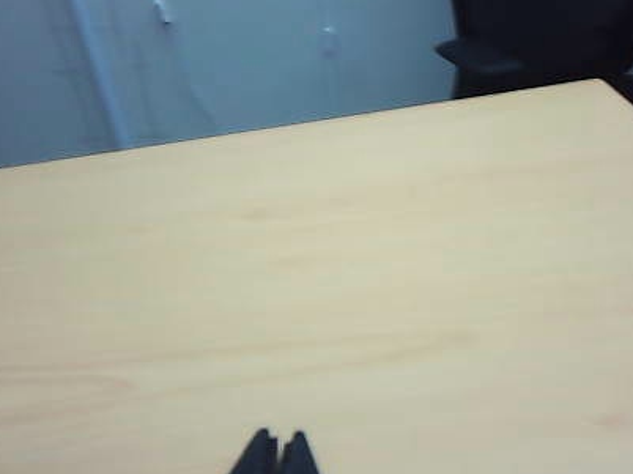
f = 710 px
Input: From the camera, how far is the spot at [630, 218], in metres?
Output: 0.479
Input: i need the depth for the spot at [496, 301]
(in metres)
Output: 0.426
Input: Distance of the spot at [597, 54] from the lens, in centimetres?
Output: 152.5
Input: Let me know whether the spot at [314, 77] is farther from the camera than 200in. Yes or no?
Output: no
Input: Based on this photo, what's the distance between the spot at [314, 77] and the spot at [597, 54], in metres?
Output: 0.729
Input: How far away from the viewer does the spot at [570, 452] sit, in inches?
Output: 12.7
